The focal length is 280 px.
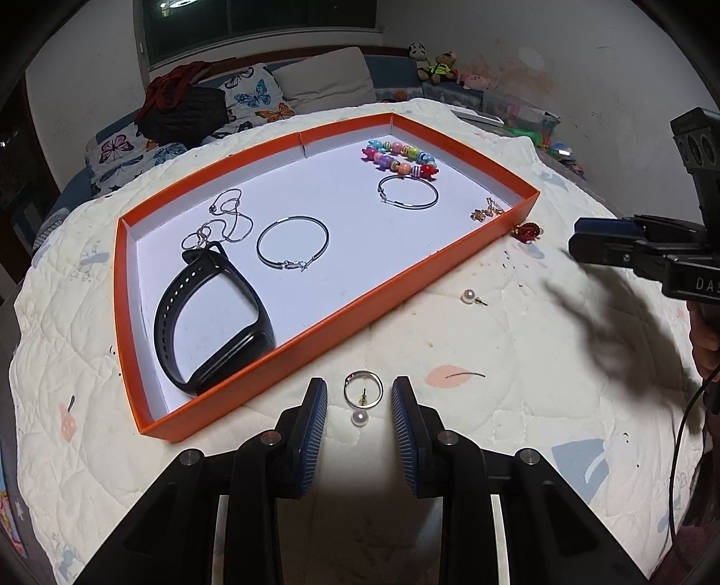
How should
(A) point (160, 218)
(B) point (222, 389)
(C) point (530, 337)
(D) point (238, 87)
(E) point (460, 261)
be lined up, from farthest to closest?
(D) point (238, 87) > (A) point (160, 218) > (E) point (460, 261) > (C) point (530, 337) > (B) point (222, 389)

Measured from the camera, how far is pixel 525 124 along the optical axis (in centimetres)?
123.7

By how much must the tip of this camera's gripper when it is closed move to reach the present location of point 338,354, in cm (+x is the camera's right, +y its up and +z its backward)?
(-1.2, 1.0, -2.4)

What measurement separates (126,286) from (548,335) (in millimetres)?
310

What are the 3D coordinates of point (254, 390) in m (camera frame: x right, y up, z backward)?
(-0.053, -0.040, -0.129)

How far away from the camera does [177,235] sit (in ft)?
0.690

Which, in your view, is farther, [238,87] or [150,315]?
[238,87]

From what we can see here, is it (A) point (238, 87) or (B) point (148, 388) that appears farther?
(A) point (238, 87)

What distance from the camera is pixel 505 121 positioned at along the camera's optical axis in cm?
134.8

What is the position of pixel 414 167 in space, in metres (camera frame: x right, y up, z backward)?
(0.054, 0.143, -0.247)

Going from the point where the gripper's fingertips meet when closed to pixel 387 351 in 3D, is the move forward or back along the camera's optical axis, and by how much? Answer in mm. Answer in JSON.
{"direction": "forward", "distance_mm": 25}

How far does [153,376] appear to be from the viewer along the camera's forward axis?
0.136 meters

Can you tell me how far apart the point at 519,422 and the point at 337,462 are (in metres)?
0.100

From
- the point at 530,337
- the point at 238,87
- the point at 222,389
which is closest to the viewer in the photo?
the point at 222,389

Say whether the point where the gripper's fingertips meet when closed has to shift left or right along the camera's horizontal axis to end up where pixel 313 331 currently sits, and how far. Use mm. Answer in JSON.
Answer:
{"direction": "left", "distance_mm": 21}

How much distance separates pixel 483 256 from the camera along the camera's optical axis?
197 millimetres

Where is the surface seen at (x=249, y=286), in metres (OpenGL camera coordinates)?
(-0.068, 0.014, -0.160)

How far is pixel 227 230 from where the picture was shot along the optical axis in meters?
0.211

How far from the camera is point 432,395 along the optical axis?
139 millimetres

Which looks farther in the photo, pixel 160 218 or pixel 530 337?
pixel 160 218

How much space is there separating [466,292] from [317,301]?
0.099 metres

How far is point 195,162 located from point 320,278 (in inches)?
11.66

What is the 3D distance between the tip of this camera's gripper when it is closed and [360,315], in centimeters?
3.5

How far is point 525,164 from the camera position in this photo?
0.322 m

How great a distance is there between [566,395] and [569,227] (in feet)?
0.681

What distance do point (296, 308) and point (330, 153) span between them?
21.1 centimetres

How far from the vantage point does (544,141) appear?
1158 mm
